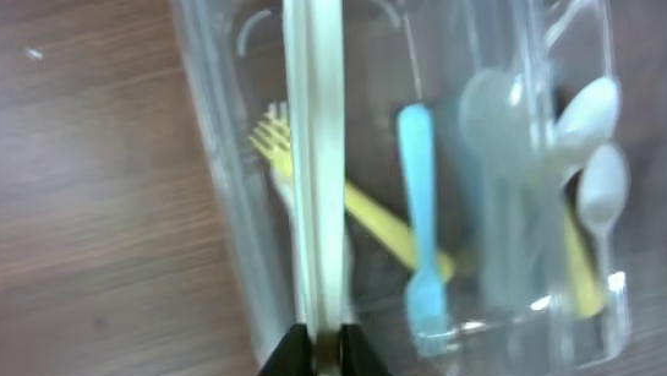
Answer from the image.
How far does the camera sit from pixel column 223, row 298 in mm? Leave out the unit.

255

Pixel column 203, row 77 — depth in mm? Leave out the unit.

239

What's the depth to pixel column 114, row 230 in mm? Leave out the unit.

241

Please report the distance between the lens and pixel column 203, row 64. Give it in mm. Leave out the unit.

238

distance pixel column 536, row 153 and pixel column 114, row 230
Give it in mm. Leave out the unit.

275

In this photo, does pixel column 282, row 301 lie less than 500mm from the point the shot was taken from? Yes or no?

yes

